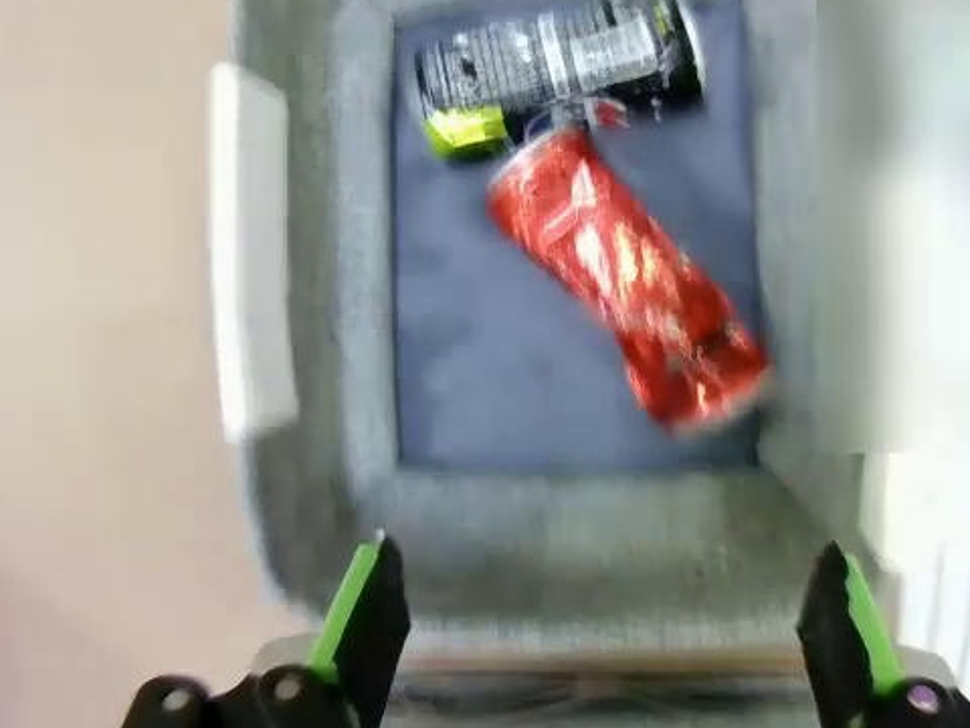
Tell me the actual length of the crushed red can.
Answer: Roughly 12.8 cm.
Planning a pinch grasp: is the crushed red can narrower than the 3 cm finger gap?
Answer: no
